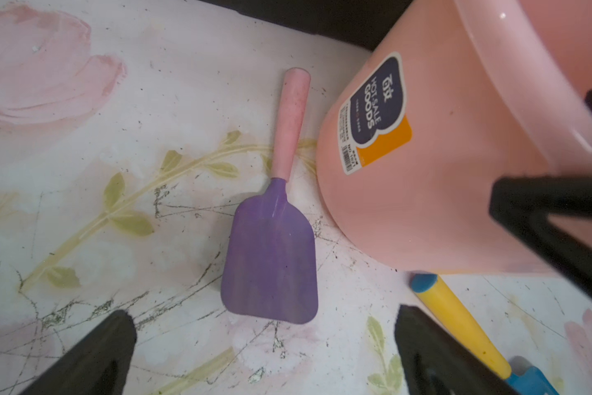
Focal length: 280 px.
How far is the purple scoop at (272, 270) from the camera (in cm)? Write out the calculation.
Actual span: about 8.9 cm
Endpoints: (265, 317), (286, 196)
Span in the image = sqrt((286 - 265)^2 + (317 - 196)^2) = 123 px
Depth = focal length * actual span / span in the image = 280 * 8.9 / 123 = 20.3 cm
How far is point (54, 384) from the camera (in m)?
0.065
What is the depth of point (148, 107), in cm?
23.5
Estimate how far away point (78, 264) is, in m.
0.183
